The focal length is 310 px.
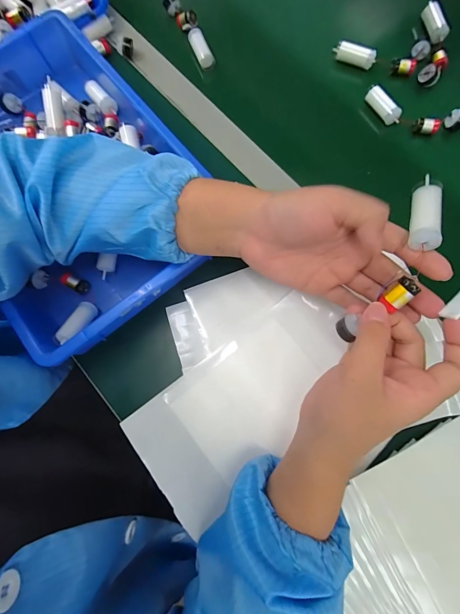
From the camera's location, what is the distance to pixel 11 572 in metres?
0.194

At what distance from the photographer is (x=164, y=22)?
560 mm

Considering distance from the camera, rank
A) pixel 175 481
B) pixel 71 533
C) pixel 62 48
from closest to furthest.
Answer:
pixel 71 533
pixel 175 481
pixel 62 48

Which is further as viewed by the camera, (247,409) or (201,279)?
(201,279)

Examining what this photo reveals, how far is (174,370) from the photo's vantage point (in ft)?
1.109

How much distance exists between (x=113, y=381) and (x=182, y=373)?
0.249ft

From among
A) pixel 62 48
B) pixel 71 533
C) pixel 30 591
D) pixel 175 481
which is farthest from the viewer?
pixel 62 48

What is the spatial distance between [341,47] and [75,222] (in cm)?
42.6

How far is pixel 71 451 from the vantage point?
30.6cm

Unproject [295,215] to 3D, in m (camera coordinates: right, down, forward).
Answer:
(0.047, -0.066, 0.221)

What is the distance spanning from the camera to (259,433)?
1.011 ft

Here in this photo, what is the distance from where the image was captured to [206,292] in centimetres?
34.9

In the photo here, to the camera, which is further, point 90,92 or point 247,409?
point 90,92

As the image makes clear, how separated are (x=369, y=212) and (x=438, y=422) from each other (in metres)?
0.248

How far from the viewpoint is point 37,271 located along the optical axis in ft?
1.130

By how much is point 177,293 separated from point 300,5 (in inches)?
33.09

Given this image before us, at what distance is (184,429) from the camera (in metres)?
0.321

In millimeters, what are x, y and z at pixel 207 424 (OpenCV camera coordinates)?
(-23, 122, 320)

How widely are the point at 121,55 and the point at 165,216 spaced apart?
0.348 meters

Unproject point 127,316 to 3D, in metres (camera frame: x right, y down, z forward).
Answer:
(-0.114, 0.010, 0.345)

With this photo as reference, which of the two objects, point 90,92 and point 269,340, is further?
point 90,92

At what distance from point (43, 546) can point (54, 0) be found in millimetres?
627

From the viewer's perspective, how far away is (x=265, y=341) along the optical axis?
1.097ft
